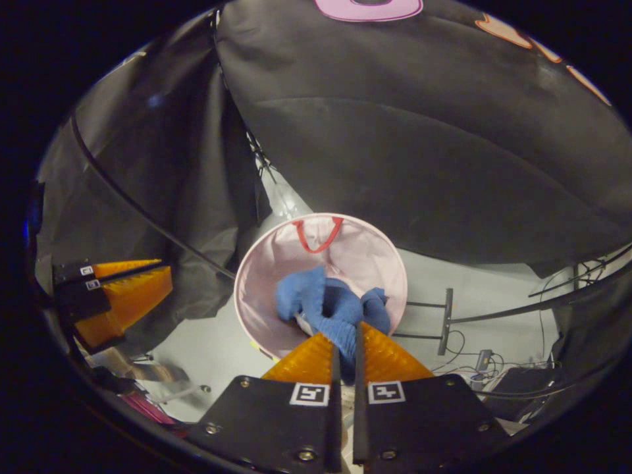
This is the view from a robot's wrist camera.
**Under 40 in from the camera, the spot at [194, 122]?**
yes

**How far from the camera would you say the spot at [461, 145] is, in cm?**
~33.3 cm

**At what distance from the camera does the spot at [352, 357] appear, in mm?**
~99 mm

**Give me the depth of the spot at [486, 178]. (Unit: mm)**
~355 mm

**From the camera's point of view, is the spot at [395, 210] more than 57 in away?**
no

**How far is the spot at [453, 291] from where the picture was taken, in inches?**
~27.7 in

